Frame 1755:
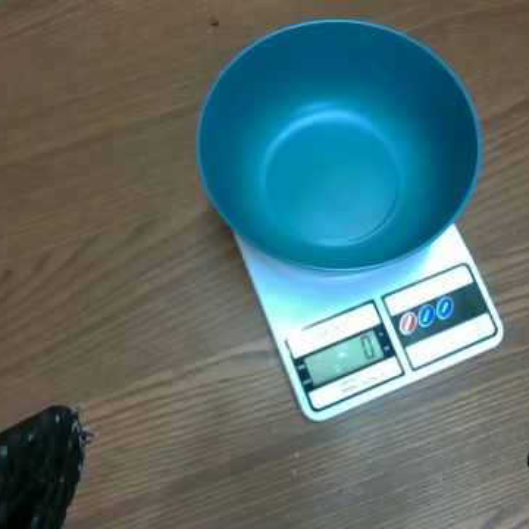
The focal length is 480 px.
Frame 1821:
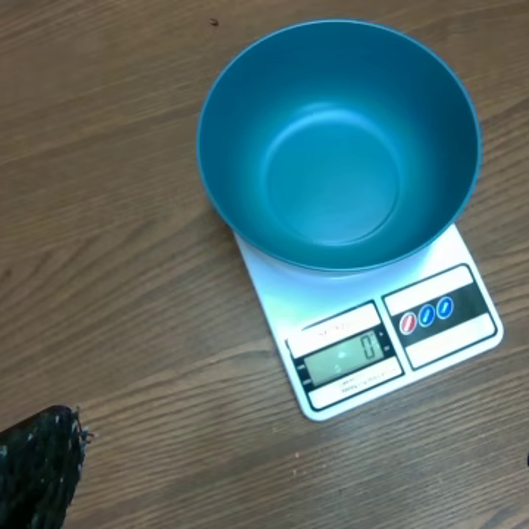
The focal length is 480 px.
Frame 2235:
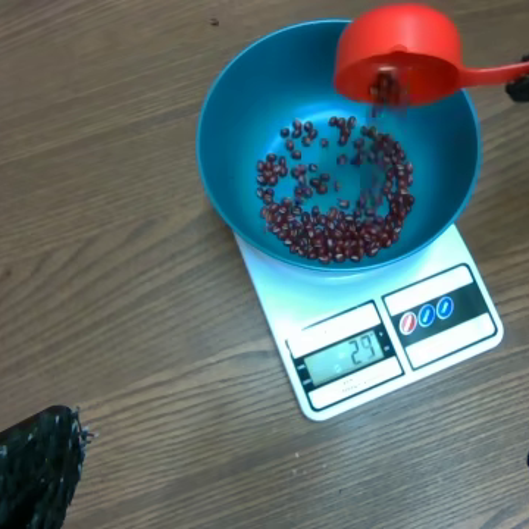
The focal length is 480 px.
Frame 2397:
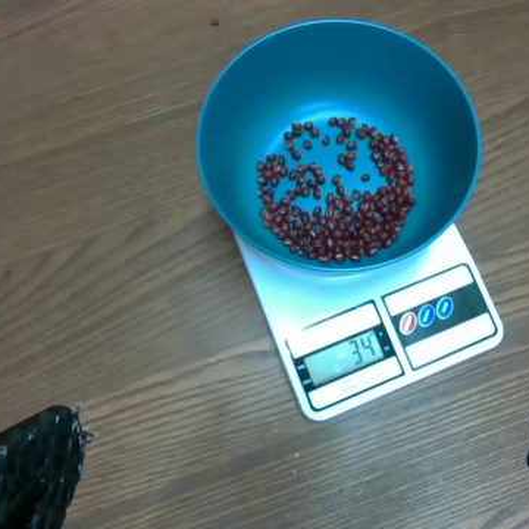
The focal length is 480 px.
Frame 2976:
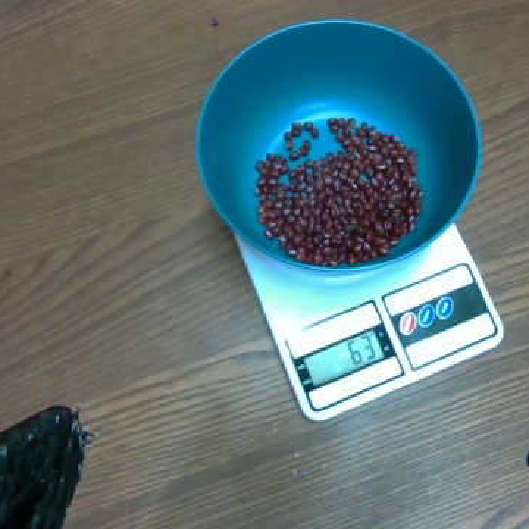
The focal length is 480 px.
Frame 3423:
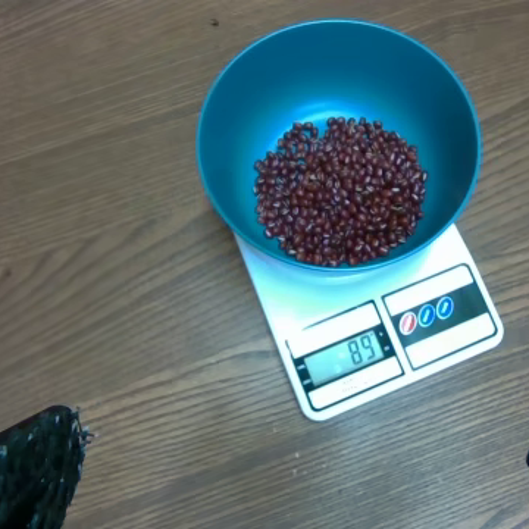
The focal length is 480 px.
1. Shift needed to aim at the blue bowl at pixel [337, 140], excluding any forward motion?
Right by 1.6 centimetres, up by 0.2 centimetres.
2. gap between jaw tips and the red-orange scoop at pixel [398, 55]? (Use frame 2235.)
17.9 centimetres.
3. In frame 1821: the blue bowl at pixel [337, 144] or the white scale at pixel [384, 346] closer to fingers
The white scale.
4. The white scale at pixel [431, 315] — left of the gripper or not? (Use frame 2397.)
No.
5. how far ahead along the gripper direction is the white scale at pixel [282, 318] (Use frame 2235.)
21.1 centimetres.
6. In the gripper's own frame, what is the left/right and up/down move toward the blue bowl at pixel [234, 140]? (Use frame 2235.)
Left by 5.3 centimetres, up by 0.8 centimetres.
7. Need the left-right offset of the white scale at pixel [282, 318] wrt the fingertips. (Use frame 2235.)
Left by 2.2 centimetres.
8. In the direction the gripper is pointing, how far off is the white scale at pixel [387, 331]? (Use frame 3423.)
20.8 centimetres.
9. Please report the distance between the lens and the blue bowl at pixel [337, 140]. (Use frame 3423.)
34.4 centimetres.
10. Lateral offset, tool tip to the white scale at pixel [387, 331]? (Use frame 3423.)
Right by 5.0 centimetres.
